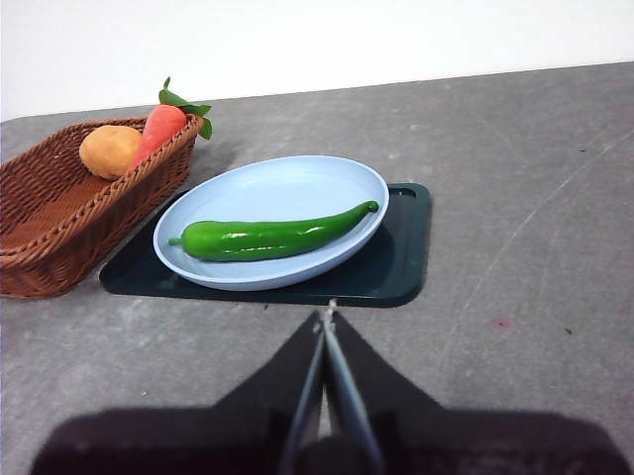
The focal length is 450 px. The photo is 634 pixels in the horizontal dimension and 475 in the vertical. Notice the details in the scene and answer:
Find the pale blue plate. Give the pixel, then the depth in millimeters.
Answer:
[297,183], 441 millimeters

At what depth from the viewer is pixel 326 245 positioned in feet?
1.157

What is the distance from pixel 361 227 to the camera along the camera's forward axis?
1.166 ft

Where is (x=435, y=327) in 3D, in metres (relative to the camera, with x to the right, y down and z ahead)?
(0.069, 0.057, 0.281)

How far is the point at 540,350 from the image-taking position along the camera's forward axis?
254mm

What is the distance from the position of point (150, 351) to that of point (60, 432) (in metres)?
0.269

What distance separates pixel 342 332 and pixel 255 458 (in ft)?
0.196

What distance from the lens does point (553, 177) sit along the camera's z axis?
15.79 inches

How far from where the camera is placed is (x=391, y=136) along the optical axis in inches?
21.20

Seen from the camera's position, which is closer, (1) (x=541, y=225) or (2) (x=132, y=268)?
(1) (x=541, y=225)

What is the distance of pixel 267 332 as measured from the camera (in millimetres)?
301

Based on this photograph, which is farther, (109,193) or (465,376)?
(109,193)

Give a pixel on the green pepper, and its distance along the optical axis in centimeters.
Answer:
(273, 237), 34.1 centimeters

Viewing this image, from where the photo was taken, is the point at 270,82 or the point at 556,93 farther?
the point at 270,82

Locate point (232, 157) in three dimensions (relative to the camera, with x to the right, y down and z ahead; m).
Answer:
(-0.116, -0.098, 0.560)

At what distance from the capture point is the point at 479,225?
1.186 feet

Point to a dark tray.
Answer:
(402, 247)

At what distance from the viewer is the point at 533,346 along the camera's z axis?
25.7cm

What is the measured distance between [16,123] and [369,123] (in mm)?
685

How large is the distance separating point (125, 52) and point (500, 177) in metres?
0.661
